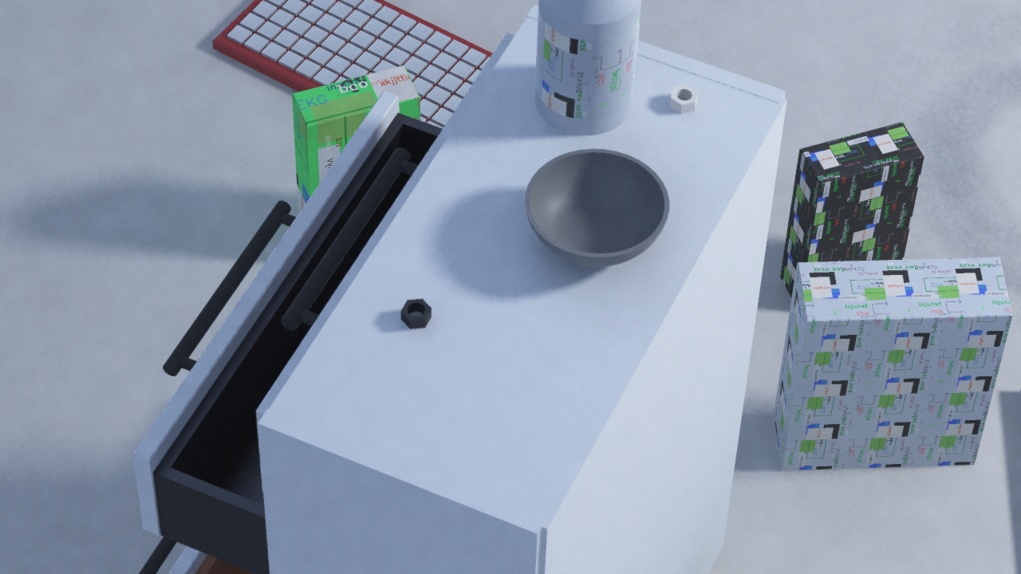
- Estimate the distance from the camera to the nut at (685, 94). No need to be exact. Reply in plain English.
- 1.8 m from the camera.
- Looking at this photo, is the bowl at (597, 206) or the box at (890, 362) farther from where the picture was taken? Reply in plain English.
- My answer is the box.
- Where along the depth axis is the spot at (390, 414), counting from the camera? No need to be exact. Reply in plain English.
- It's about 1.6 m away.
- I need to know which of the spot at (739, 284) and the spot at (202, 350) is farther from the camera. Reply in plain English.
- The spot at (202, 350) is more distant.
- Say how far the bowl at (597, 206) is from the spot at (390, 414). No need to be exact. Reply in plain English.
- I get 0.2 m.
- How far would I have to move to get from the spot at (26, 148) to the nut at (685, 94) in a straight line? No need to be exact. Reply in plain English.
- Close to 0.8 m.
